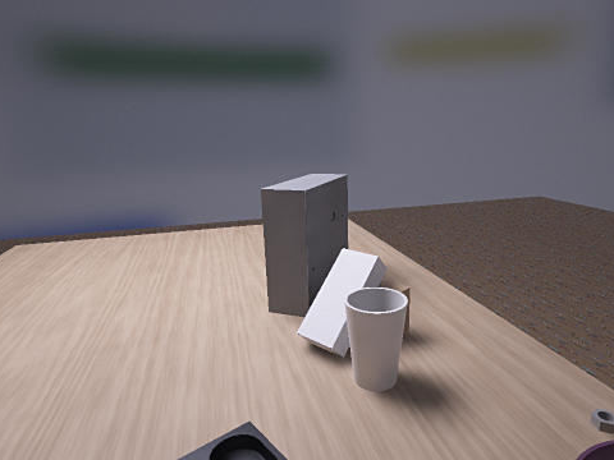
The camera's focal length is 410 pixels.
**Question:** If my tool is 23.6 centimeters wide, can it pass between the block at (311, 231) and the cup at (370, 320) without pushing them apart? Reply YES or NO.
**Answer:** NO

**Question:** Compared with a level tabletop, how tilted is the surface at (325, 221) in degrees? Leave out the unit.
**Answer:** 87

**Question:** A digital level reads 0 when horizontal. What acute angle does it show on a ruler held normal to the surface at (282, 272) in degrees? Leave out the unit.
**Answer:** 0

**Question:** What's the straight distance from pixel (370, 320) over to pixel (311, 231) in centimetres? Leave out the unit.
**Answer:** 21.2

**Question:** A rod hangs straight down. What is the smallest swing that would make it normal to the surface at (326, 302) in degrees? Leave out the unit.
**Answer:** 44

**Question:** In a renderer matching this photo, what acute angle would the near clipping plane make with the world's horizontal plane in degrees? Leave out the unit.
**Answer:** 76

